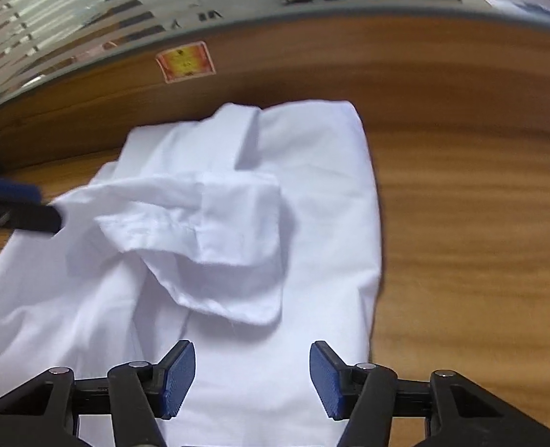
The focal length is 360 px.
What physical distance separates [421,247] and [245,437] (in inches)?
6.91

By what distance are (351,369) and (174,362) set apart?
0.05 meters

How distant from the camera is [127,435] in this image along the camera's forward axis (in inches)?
2.24

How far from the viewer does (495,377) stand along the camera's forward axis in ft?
0.58

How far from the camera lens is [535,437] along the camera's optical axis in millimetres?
48

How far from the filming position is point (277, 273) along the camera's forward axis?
0.807ft

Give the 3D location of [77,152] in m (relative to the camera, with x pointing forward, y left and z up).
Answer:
(0.463, 0.280, 0.108)

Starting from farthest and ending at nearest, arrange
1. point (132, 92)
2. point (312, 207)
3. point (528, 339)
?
point (132, 92) > point (312, 207) > point (528, 339)

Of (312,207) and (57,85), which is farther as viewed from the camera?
(57,85)

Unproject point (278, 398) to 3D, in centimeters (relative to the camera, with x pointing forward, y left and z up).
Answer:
(18.7, -0.3, -9.7)

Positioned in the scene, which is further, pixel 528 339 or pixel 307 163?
pixel 307 163

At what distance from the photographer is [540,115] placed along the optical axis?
27.9 cm

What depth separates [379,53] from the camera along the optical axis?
11.18 inches

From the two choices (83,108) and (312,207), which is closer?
(312,207)

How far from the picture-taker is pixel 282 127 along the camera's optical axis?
0.33 m

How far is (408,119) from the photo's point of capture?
0.33m

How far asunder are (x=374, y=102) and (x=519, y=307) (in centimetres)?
21.7

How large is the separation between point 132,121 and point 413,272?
353 millimetres

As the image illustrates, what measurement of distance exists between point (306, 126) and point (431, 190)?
122 mm

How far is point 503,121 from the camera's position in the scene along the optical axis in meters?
0.30

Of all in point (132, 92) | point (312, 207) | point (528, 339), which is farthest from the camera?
point (132, 92)

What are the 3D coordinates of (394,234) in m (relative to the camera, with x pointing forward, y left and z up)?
(0.263, -0.089, -0.007)

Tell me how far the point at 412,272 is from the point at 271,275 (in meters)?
0.10
